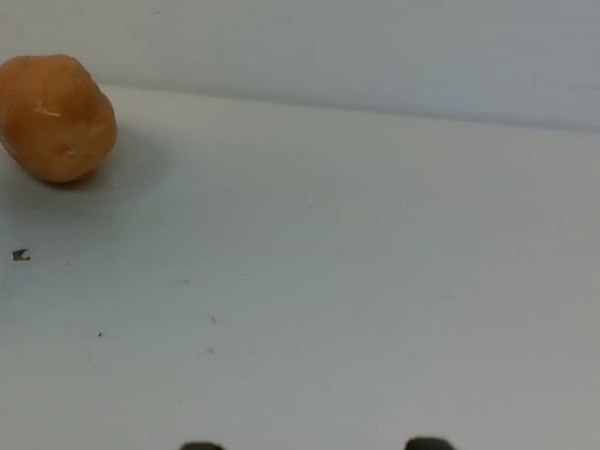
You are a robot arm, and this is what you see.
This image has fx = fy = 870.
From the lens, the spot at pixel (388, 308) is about 40 centimetres away.
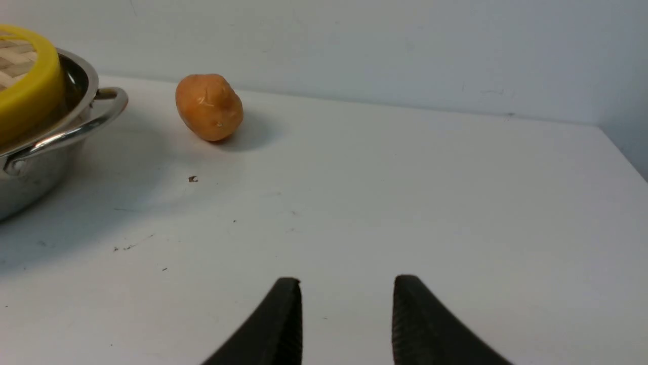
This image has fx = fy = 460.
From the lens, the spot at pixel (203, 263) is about 34 centimetres away.
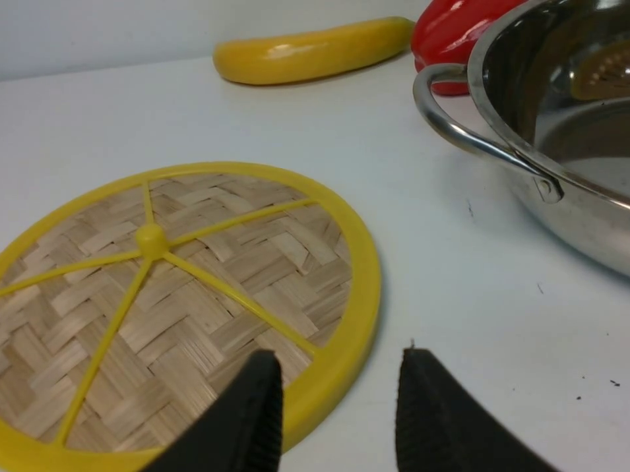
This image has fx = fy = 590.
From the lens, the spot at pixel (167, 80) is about 51 centimetres away.
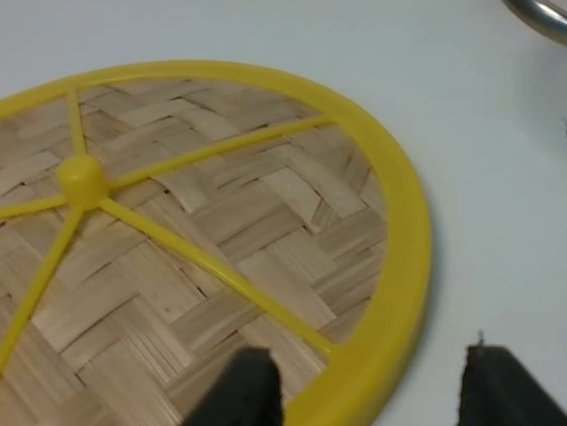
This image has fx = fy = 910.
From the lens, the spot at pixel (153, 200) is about 30 centimetres away.
